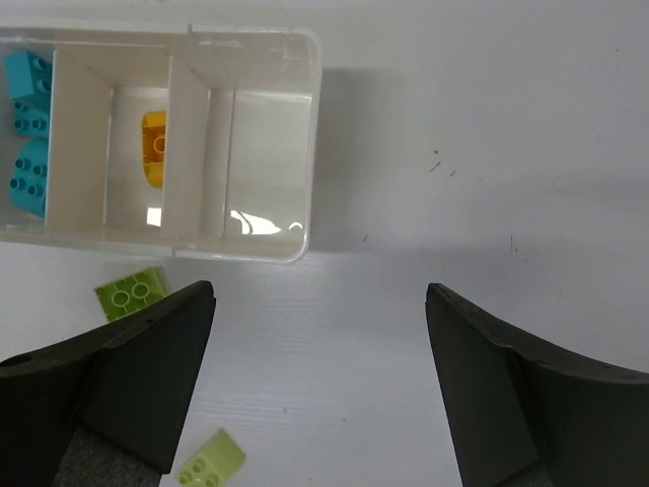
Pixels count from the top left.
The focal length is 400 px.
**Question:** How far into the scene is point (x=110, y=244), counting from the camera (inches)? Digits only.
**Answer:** 9.7

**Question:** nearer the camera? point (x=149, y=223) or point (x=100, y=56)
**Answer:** point (x=100, y=56)

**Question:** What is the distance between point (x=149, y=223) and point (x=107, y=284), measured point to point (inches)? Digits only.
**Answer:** 2.4

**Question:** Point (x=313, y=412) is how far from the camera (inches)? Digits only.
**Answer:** 13.1

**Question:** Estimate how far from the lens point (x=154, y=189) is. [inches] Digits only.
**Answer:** 13.4

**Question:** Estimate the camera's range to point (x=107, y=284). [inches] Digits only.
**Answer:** 12.6

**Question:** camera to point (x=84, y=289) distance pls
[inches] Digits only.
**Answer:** 13.7

